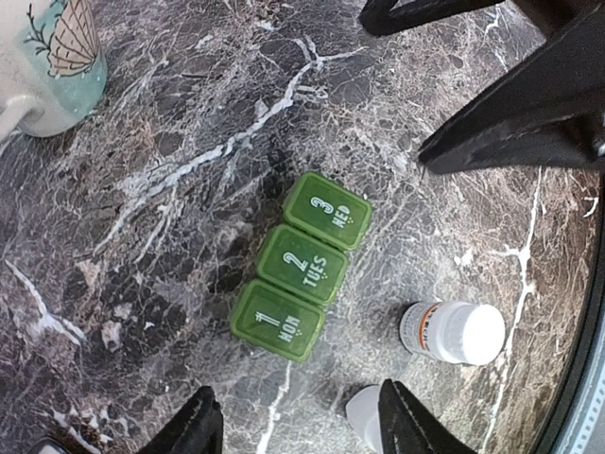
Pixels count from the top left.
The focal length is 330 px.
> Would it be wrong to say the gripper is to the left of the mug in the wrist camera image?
yes
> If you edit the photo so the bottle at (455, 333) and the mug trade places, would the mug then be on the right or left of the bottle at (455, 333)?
right
